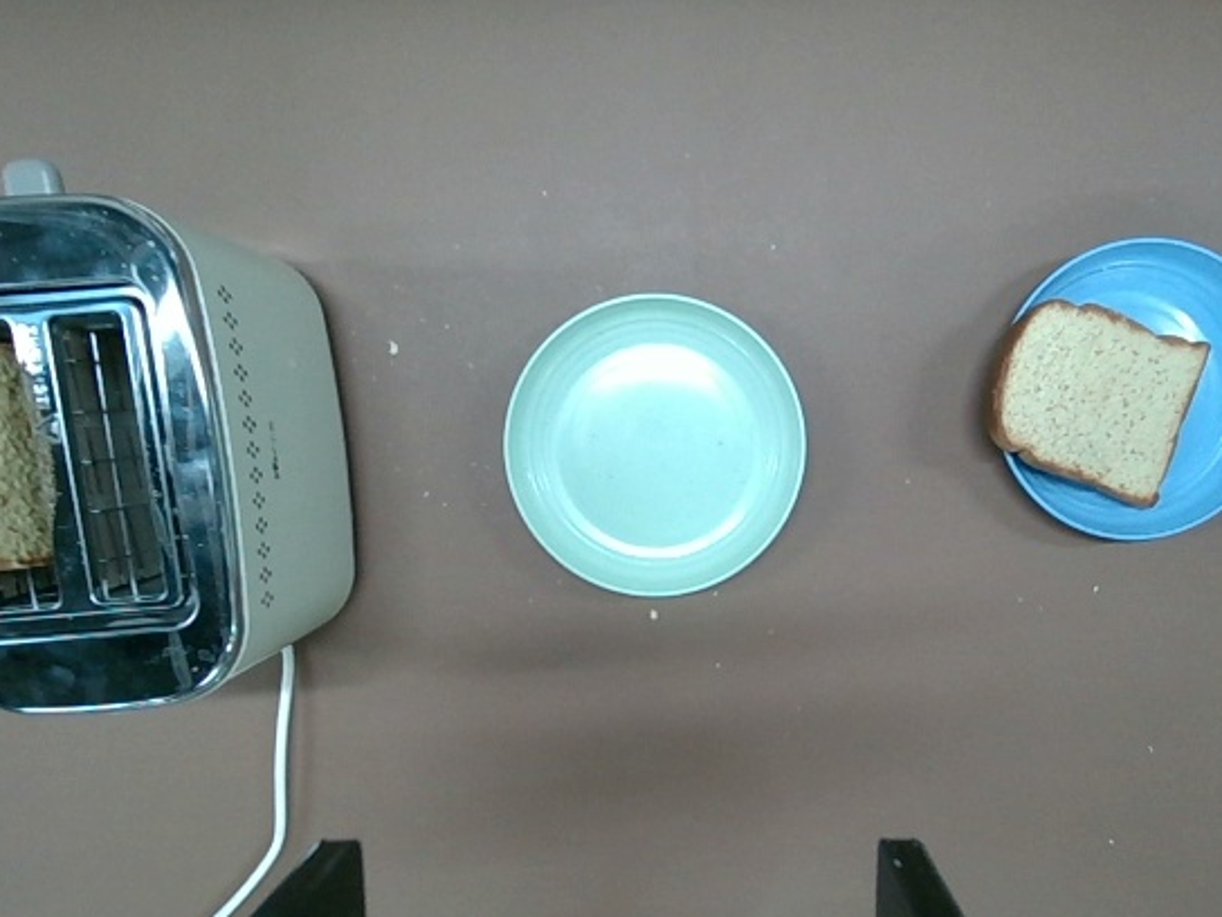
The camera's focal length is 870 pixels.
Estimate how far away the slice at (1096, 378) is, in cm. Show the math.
Physical span: about 10.6 cm
Opposite edges: (1063, 475), (1118, 316)
Span in pixels = sqrt((1118 - 1063)^2 + (475 - 316)^2) = 168 px
Distance = focal length * physical span / span in pixels = 870 * 10.6 / 168 = 54.9 cm
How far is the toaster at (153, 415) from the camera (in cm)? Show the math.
Physical span: about 23.8 cm
Opposite edges: (153, 212), (153, 704)
Span in pixels = 704 - 212 = 492 px
Distance = focal length * physical span / span in pixels = 870 * 23.8 / 492 = 42.1 cm
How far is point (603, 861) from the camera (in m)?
0.635
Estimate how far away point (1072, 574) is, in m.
0.610
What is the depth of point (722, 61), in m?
0.560
